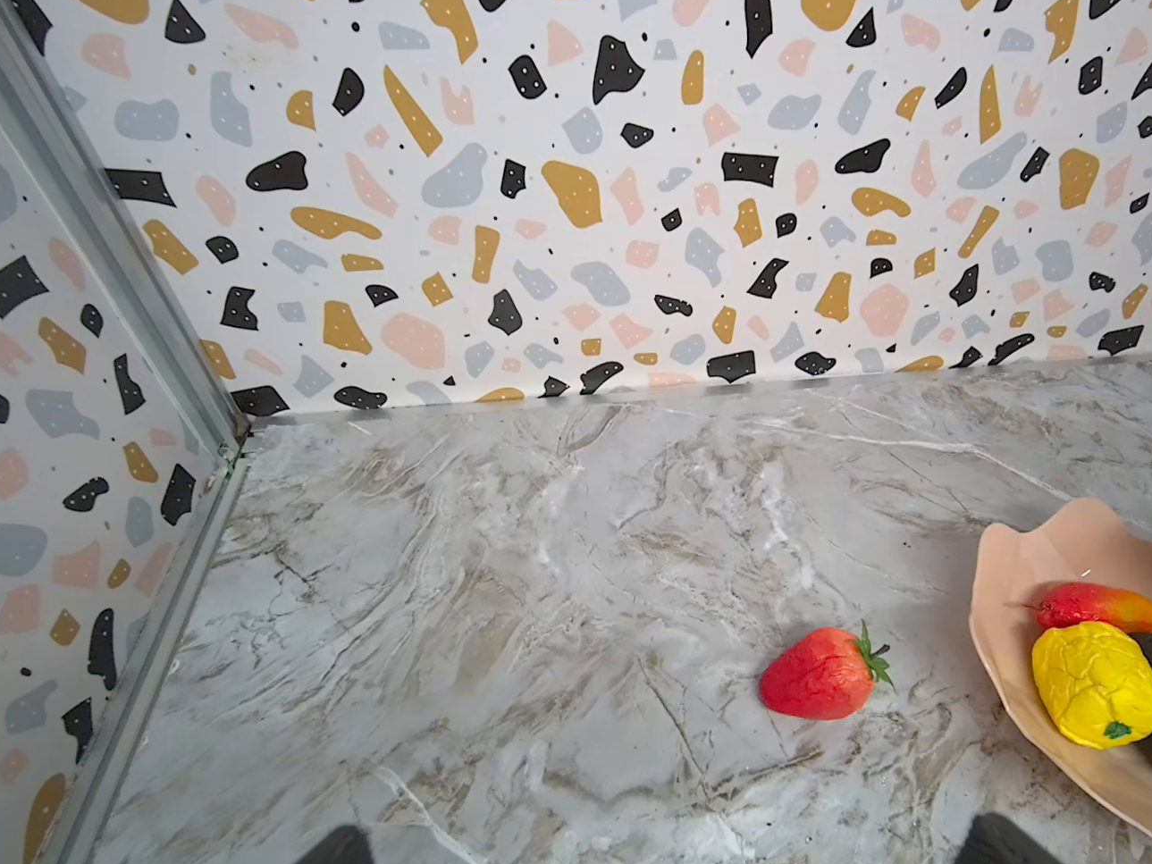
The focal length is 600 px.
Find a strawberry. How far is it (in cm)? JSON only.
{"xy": [816, 683], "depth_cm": 38.8}
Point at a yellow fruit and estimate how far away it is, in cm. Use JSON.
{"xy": [1097, 680], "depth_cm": 36.6}
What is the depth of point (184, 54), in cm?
41.7
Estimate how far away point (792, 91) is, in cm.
50.5
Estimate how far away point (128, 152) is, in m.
0.448
